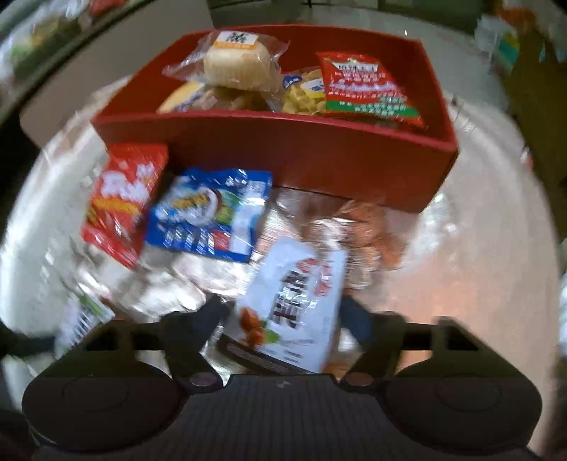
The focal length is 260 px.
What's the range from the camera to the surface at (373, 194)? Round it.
about 18 cm
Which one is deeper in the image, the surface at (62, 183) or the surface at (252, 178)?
the surface at (62, 183)
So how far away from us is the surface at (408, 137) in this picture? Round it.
about 12 cm
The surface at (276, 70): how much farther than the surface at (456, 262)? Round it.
about 3 cm
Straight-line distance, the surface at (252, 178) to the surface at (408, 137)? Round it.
about 11 cm
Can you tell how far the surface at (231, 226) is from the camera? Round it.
about 18 cm
